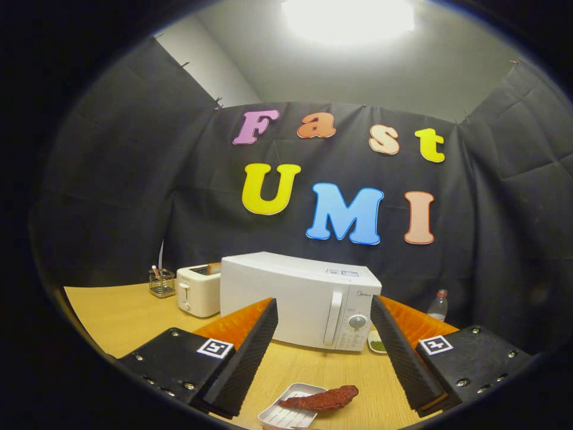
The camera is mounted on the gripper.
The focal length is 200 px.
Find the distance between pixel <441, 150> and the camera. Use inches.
32.6 in.

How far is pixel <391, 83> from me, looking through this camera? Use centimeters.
158.7 cm.

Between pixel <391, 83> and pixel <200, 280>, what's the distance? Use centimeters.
272.6 cm.

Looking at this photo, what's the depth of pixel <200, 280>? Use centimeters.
51.0 cm.

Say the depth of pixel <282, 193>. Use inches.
38.6 in.

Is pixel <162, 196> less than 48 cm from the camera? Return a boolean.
False

